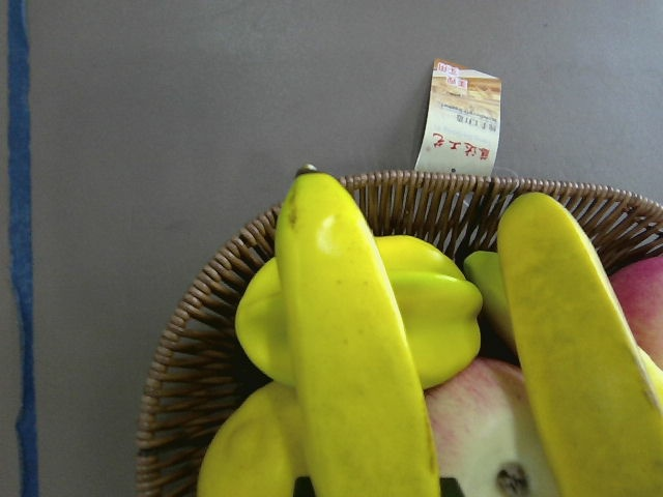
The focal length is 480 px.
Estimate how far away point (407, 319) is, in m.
0.18
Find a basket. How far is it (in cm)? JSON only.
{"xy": [201, 377], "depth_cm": 20.3}
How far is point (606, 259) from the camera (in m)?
0.26
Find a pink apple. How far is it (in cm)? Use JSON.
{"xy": [489, 447], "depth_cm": 17.3}
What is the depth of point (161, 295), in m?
0.23
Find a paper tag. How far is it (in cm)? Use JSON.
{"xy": [461, 135], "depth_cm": 26.1}
